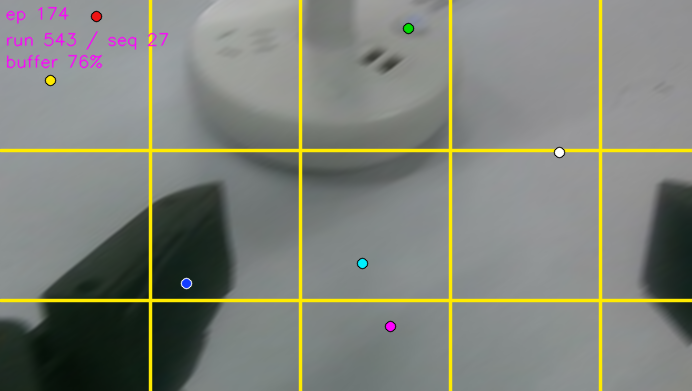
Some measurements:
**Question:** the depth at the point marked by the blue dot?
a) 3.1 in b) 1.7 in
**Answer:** a

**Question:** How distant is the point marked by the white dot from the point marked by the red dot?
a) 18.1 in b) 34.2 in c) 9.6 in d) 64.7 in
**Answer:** c

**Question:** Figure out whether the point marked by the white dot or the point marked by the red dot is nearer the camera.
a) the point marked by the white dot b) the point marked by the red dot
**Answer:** a

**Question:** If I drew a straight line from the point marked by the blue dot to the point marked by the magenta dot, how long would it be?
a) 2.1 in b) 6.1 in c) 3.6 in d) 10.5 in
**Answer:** c

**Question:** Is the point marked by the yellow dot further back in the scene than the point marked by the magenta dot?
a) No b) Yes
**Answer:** b

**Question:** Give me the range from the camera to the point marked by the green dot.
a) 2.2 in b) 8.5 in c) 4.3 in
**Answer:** b

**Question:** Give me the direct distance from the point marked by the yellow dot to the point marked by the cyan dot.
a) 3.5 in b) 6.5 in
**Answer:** b

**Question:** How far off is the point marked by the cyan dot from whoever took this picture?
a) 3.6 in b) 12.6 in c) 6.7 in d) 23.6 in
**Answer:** c

